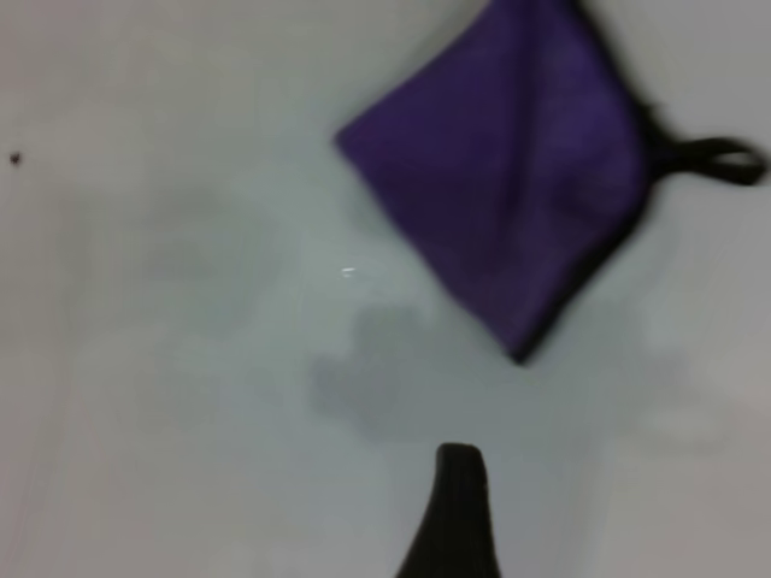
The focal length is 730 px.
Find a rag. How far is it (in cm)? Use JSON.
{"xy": [518, 169], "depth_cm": 30.8}
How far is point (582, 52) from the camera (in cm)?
30.7
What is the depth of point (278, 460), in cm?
31.2
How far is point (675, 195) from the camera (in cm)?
32.0
